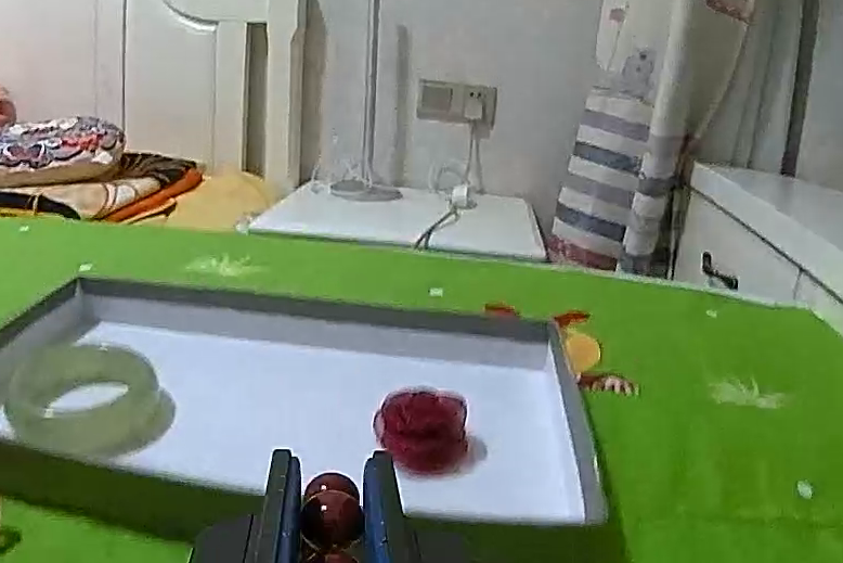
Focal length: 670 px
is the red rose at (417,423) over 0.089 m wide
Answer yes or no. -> No.
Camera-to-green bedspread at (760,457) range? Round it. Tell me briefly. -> That's 0.29 m.
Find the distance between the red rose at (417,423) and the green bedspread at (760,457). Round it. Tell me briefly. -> Just about 0.19 m.
